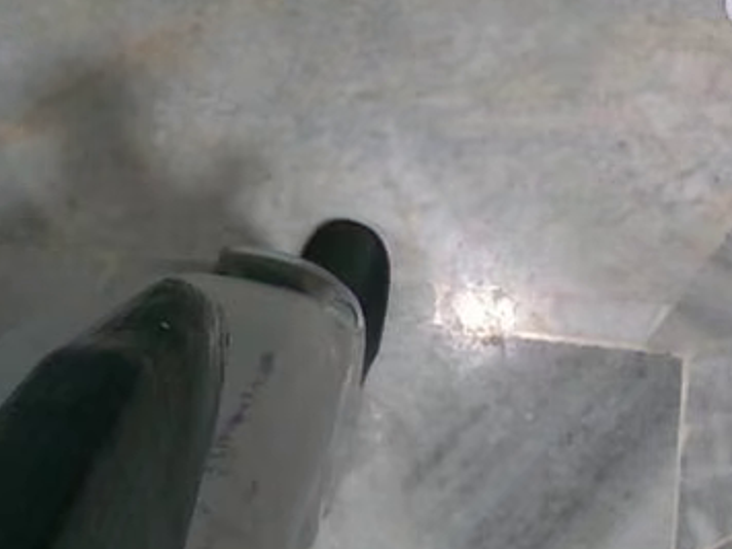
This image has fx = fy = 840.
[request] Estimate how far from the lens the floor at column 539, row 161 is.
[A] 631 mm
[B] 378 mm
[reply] [A] 631 mm
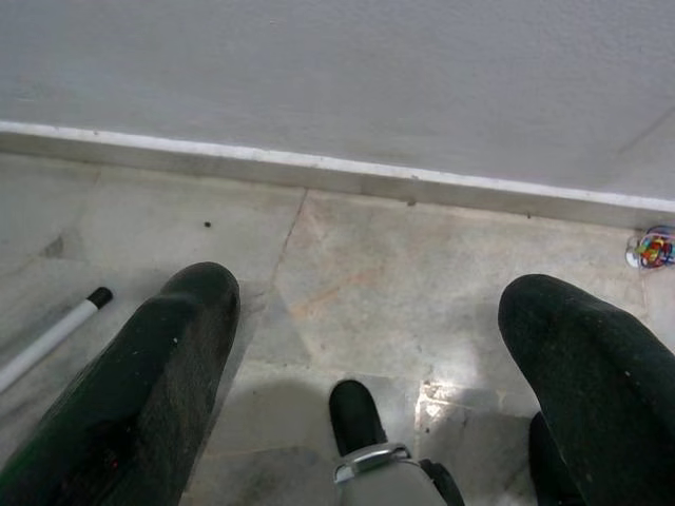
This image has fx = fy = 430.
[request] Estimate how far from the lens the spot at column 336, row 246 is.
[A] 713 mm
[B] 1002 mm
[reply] [A] 713 mm
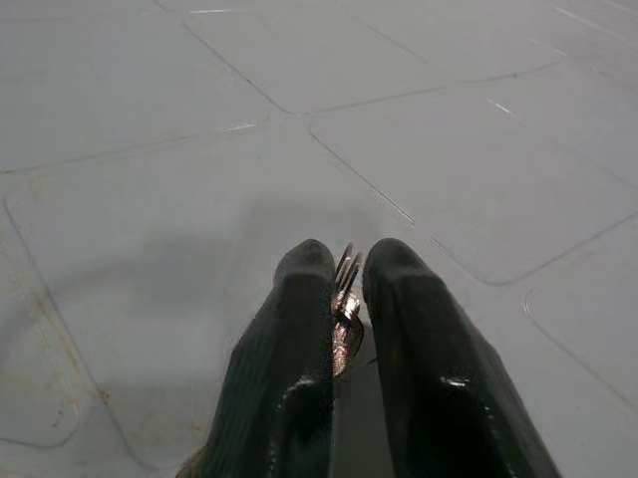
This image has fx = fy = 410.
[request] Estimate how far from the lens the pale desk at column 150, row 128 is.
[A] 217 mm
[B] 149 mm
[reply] [B] 149 mm
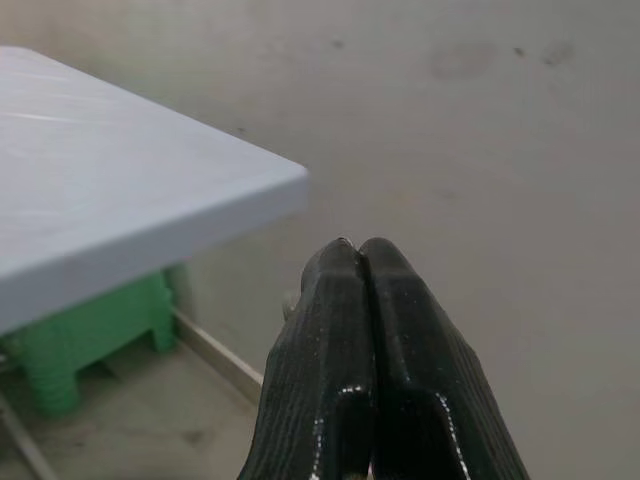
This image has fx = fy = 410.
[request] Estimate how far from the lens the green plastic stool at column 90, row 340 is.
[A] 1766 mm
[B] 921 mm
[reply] [B] 921 mm
